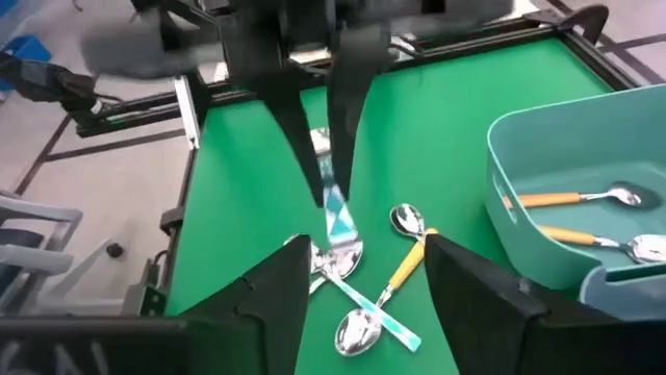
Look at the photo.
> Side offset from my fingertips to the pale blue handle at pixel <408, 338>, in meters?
Estimate: 0.066 m right.
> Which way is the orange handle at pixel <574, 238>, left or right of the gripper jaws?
Right, I think.
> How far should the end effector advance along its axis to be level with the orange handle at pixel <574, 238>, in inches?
9.9 in ahead.
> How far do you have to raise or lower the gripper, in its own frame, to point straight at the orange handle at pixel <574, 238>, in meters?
Move the gripper 0.133 m down.
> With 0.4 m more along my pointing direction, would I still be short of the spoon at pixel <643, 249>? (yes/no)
no
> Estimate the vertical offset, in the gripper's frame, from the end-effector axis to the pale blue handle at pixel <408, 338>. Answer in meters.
It's 0.216 m down.
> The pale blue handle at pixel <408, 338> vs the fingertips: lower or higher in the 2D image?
In the 2D image, the pale blue handle at pixel <408, 338> appears lower than the fingertips.
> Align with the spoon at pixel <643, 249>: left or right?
Pretty sure it's right.
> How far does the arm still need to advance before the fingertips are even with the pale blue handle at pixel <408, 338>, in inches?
7.2 in forward.
